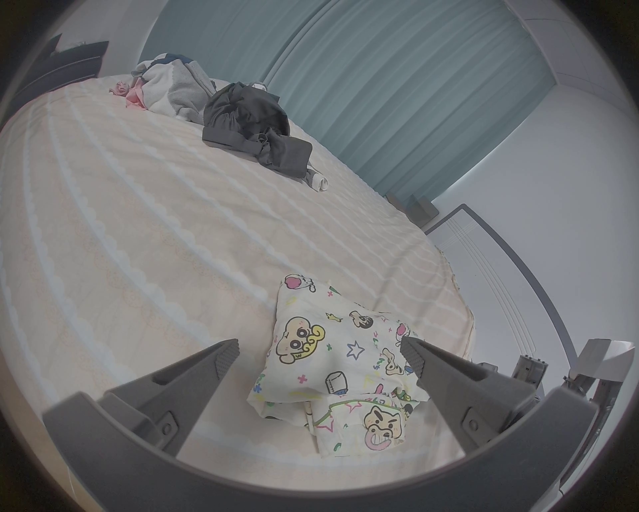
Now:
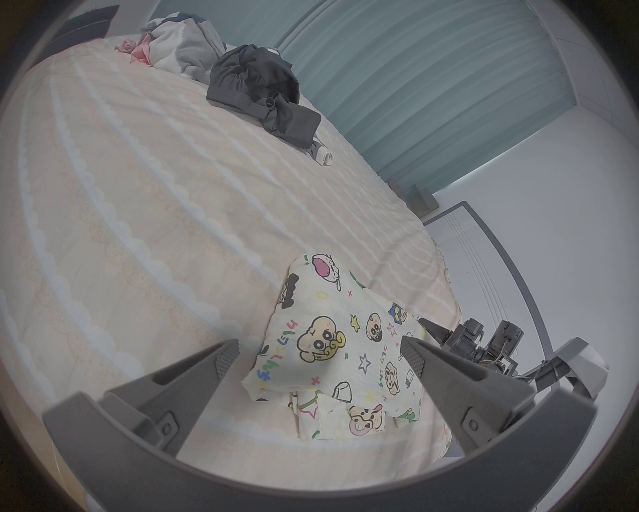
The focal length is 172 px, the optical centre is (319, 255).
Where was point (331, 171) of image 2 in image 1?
[328, 196]
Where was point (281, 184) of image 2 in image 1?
[280, 217]
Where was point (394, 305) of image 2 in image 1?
[401, 321]
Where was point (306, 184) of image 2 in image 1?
[304, 212]
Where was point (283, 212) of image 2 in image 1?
[284, 244]
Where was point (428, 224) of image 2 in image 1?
[430, 232]
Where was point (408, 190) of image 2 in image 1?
[407, 201]
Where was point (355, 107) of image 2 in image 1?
[345, 127]
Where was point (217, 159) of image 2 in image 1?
[218, 200]
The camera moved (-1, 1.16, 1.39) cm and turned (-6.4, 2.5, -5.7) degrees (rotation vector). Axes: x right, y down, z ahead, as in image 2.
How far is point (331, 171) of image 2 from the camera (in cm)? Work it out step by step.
Match in image 1: (328, 196)
Lens distortion: small
With the camera's turn undone = (328, 196) rotated by (6.4, -2.5, 5.7) degrees = (328, 175)
Shift in y = 175 − 171 = 4 px, too small to triangulate
Depth ≈ 50.1 cm
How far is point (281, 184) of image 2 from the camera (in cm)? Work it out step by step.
Match in image 1: (280, 217)
Lens distortion: small
With the camera's turn undone = (280, 217) rotated by (6.4, -2.5, 5.7) degrees = (276, 191)
Shift in y = 191 − 184 = 7 px, too small to triangulate
Depth ≈ 29.6 cm
